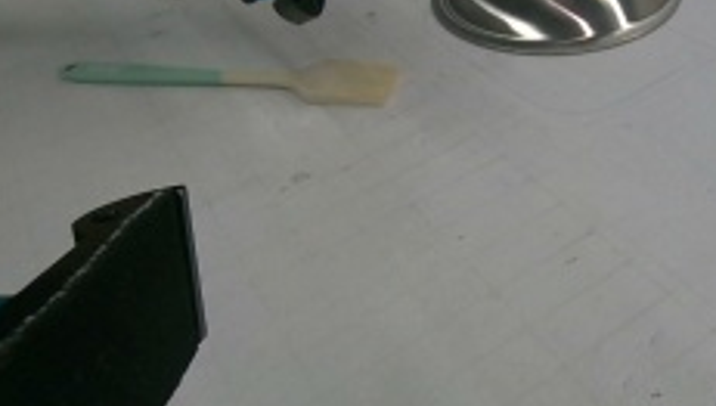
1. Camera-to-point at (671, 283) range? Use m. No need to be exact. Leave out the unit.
0.23
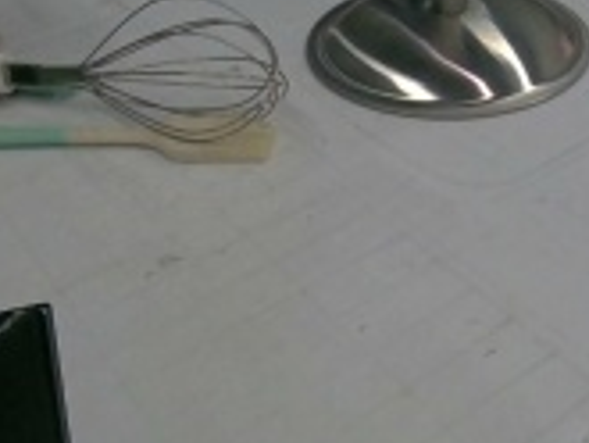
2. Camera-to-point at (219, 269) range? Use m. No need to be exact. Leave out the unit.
0.29
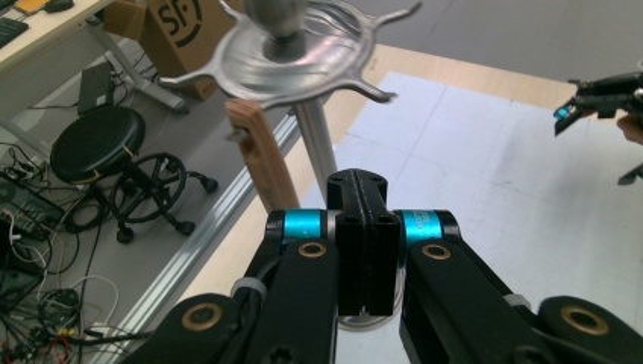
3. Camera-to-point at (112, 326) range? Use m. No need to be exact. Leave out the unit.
1.12
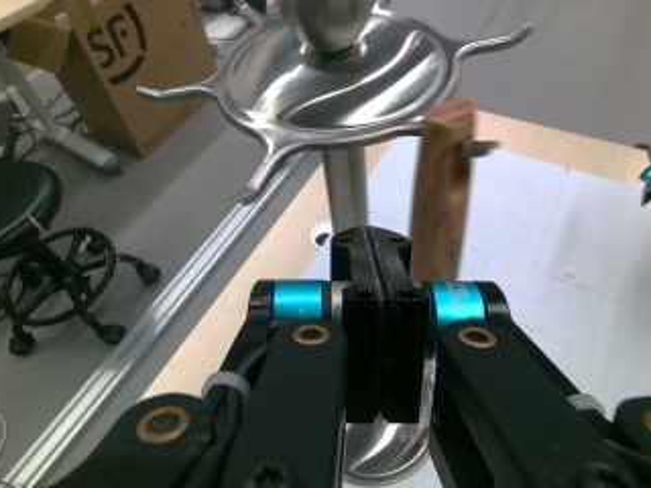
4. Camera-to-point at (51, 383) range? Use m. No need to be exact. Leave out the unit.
1.16
